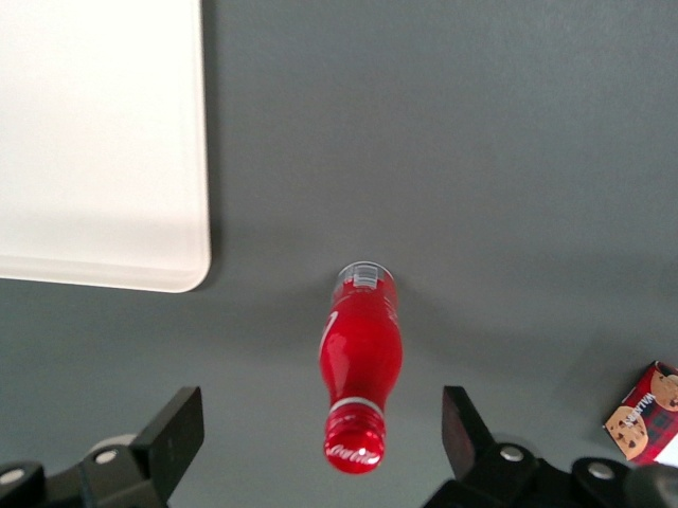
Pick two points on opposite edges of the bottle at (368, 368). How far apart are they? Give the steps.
True size ≈ 4.8 cm
Edge pixels: (320, 368), (400, 368)
Size in pixels = 400 − 320 = 80 px
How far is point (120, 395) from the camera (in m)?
0.41
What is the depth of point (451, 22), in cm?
29.2
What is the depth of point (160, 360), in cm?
39.1
